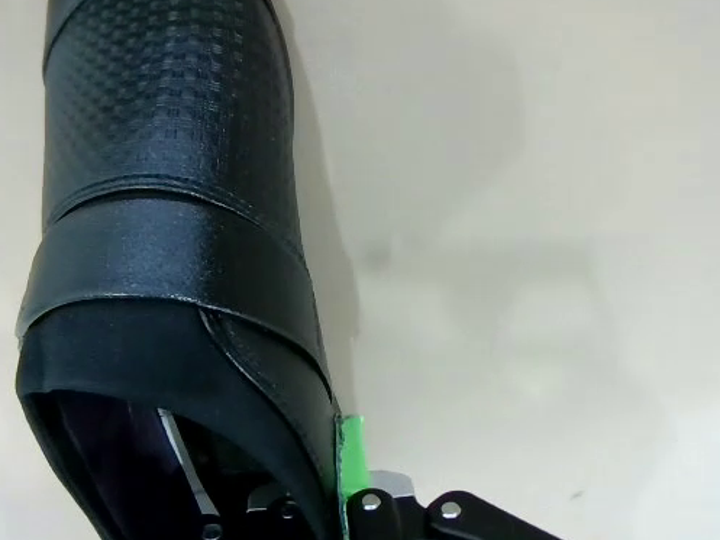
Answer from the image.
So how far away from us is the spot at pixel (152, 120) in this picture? I'd estimate 3.9in.
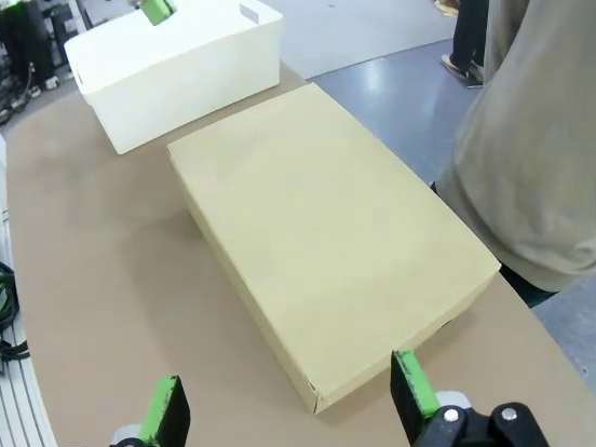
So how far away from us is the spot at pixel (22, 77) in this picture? I'd estimate 102.1in.
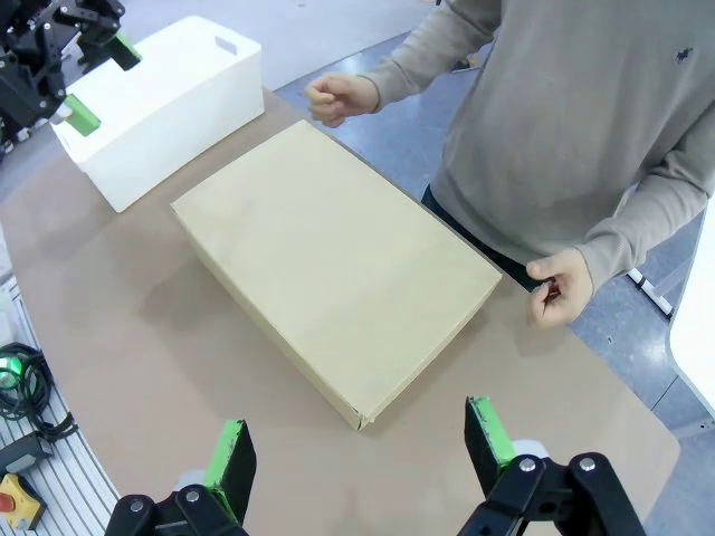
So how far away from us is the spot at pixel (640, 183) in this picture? I'd estimate 18.5in.
